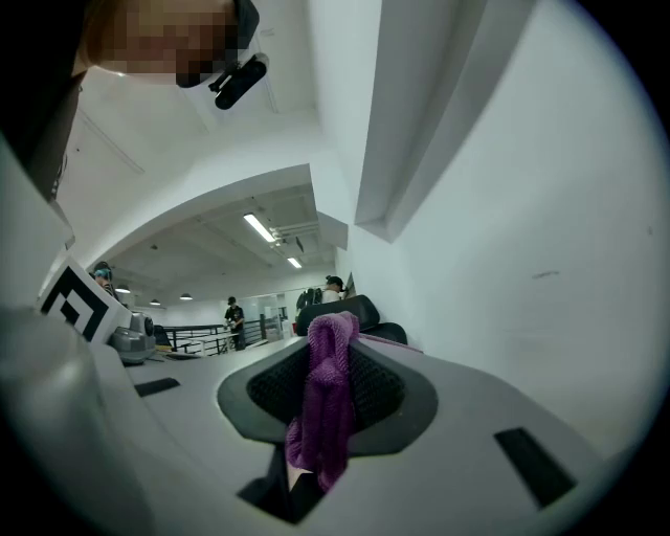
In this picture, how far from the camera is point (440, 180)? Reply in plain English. Somewhere near 0.345 m.
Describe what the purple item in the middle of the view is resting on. The purple cloth is draped over a dark, mesh-textured piece on a light surface.
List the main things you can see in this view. purple cloth, people, black-and-white marker, ceiling lights, railing, white walls
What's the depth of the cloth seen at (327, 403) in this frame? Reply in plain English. It's 0.091 m away.
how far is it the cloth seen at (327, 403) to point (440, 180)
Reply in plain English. ~0.500 m
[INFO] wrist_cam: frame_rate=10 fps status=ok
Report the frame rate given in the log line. The frame rate is 10 fps.
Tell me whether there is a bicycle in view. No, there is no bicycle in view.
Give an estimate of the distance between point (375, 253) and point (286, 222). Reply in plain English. 3.290 m or so.
